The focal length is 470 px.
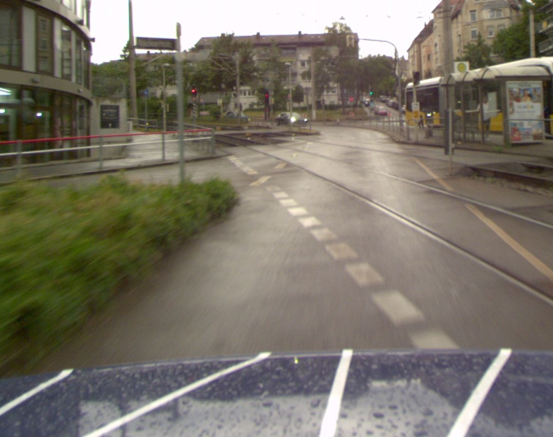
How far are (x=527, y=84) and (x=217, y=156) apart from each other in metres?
11.2

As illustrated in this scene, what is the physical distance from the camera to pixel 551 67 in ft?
49.8

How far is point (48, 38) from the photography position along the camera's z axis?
17884mm

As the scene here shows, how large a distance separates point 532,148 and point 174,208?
40.0 feet

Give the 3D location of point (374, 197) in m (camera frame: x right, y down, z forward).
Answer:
(1.94, -0.41, 8.98)

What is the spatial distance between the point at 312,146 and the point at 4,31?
521 inches

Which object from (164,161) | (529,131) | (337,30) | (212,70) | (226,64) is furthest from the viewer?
(337,30)

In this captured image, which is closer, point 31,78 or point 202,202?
point 202,202

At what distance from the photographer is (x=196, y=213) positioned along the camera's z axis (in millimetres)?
6573

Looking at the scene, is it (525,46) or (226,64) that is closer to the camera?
(226,64)

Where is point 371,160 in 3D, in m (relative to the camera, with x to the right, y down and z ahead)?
(3.16, -1.86, 14.82)

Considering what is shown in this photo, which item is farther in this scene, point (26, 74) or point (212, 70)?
point (212, 70)

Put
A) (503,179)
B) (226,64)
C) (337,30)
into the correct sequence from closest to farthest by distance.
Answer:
(503,179) < (226,64) < (337,30)

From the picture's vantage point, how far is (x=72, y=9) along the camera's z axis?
60.3 feet

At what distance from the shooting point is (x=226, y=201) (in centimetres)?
780

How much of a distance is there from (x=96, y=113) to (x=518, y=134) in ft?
68.9

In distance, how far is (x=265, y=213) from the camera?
790cm

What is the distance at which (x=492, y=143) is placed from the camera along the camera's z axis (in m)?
16.8

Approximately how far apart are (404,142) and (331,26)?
54197 millimetres

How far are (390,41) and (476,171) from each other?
60.0ft

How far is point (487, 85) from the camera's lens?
49.0 feet

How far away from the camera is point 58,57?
18.4m

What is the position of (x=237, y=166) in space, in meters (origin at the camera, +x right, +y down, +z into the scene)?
(-1.13, -1.73, 15.35)
